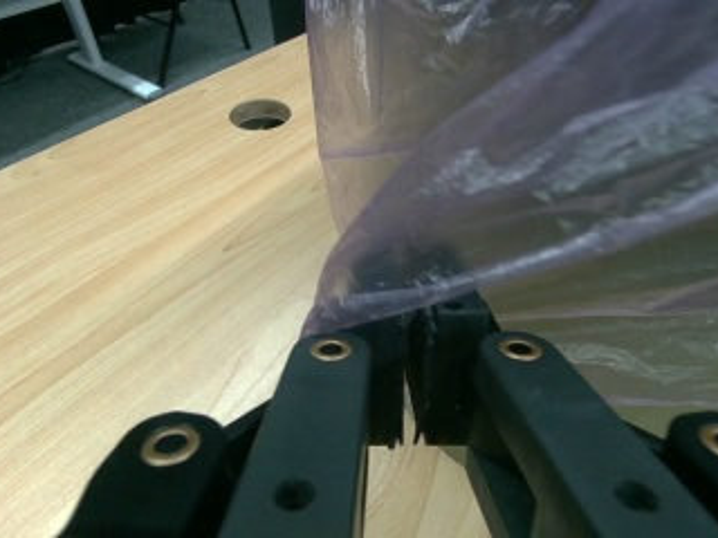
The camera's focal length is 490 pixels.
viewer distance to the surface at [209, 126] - 38.1 cm
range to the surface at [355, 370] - 7.0 cm
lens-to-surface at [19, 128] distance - 152.6 cm
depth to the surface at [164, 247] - 28.9 cm
